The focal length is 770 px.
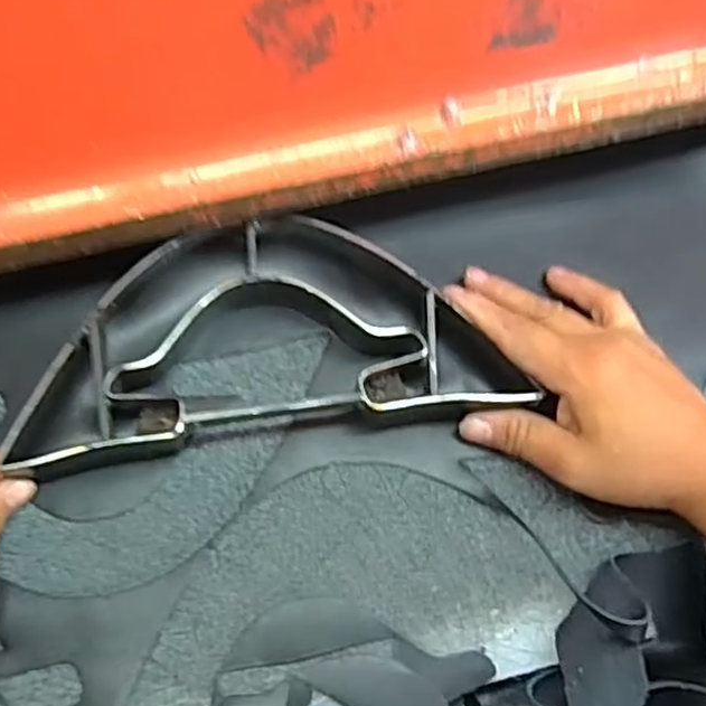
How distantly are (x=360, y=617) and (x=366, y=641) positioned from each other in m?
0.011

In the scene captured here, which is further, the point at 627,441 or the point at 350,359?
the point at 350,359

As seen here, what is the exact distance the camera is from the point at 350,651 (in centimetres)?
36.9

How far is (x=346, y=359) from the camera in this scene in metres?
0.426

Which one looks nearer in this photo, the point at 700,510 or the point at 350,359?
the point at 700,510

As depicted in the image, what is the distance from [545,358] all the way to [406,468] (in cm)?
8.9

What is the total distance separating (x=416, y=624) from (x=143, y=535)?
14.1cm

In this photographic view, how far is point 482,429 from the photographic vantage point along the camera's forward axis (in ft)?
1.327

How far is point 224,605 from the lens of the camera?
370 millimetres

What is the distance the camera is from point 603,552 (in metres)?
0.403

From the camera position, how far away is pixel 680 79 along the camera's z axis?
0.429m

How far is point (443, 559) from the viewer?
0.392 metres

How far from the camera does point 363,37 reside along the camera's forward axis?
1.125ft

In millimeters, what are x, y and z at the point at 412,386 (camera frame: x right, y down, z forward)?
(30, 18, 410)

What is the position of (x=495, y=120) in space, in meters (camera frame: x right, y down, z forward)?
(0.071, -0.119, 0.408)

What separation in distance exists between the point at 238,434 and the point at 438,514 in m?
0.110

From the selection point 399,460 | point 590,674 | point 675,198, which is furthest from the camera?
point 675,198

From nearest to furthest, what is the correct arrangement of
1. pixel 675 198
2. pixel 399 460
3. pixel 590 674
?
1. pixel 590 674
2. pixel 399 460
3. pixel 675 198

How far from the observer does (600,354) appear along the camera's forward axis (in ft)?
1.249

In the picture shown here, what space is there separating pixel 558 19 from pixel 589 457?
20.4cm

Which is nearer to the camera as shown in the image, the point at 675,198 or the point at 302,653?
the point at 302,653

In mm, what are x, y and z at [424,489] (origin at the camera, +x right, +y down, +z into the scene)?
(36, 70, 404)

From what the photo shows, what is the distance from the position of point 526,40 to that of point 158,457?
0.272 m
